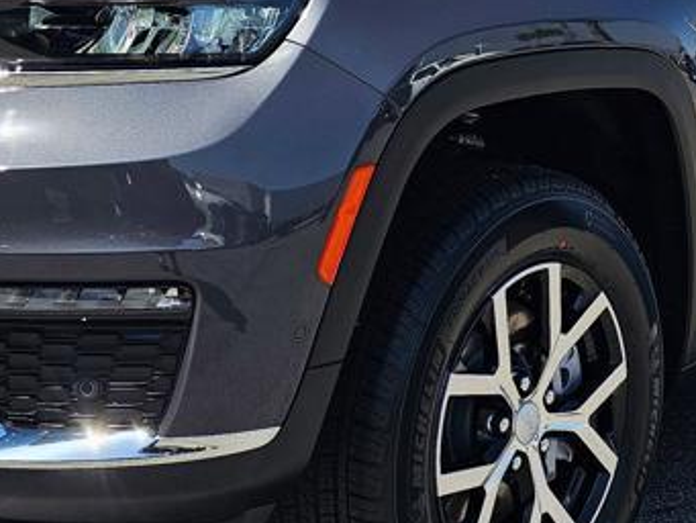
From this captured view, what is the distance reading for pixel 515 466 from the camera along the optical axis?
233 centimetres

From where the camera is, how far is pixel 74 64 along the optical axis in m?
1.83

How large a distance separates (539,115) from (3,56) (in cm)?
97

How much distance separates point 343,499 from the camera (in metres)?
2.05

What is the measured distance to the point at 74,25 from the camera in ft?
6.03

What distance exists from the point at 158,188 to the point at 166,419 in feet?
1.02

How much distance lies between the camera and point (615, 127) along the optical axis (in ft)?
8.24

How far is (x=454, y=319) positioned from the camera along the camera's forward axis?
209cm

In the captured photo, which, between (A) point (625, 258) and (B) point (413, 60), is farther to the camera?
(A) point (625, 258)

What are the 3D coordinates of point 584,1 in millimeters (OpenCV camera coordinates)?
(380, -417, 2234)

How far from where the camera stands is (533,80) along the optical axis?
215cm

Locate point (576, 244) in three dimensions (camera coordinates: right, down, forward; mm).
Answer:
(372, -29, 2290)

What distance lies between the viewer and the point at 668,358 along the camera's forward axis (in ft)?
8.92

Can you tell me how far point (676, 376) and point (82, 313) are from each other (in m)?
1.35

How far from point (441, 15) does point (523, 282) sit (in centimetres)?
51

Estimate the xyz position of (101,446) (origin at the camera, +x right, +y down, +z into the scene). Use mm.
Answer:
(-324, 242, 1847)

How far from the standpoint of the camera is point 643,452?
99.8 inches

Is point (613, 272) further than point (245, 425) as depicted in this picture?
Yes

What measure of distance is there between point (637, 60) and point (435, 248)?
1.76ft

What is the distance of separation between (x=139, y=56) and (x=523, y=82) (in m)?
0.62

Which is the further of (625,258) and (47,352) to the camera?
(625,258)
